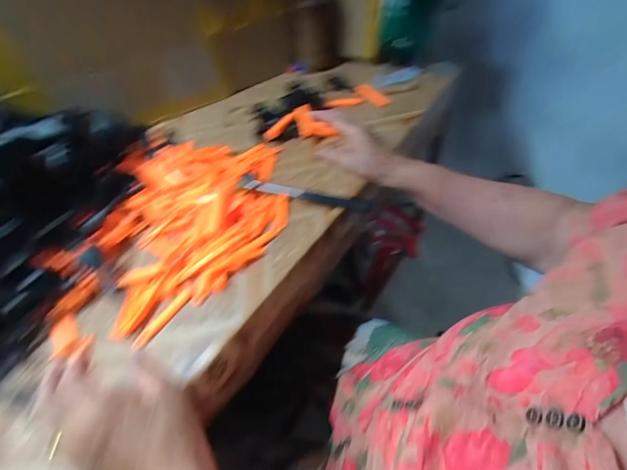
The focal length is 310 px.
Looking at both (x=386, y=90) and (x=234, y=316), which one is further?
(x=386, y=90)

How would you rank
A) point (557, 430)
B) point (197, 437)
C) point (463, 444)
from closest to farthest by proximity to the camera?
point (557, 430)
point (463, 444)
point (197, 437)

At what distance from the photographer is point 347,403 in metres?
0.408

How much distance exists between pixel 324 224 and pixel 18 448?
1.281ft

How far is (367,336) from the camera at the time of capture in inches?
18.68

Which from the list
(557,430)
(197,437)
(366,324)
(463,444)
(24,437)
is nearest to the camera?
(557,430)

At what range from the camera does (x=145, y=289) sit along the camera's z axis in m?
0.383

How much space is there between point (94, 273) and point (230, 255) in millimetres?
179

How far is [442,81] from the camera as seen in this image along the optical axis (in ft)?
2.421

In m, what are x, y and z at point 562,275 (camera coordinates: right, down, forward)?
(0.199, 0.033, 0.244)

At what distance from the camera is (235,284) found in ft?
1.241

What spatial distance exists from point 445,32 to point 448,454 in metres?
0.947

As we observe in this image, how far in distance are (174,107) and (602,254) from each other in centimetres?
83.1

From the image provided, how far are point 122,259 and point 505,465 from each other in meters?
0.462

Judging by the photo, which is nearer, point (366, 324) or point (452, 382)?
point (452, 382)

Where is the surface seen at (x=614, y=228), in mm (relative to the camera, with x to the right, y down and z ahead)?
(219, -5, 222)

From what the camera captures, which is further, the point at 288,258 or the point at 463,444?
the point at 288,258

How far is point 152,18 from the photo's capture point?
554 mm

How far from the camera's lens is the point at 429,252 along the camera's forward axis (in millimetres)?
1141

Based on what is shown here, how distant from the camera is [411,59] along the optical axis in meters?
0.816

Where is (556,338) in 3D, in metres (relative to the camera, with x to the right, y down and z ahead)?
(0.166, 0.071, 0.209)

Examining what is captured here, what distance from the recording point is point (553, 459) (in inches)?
6.24

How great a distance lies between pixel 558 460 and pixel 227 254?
1.143 ft
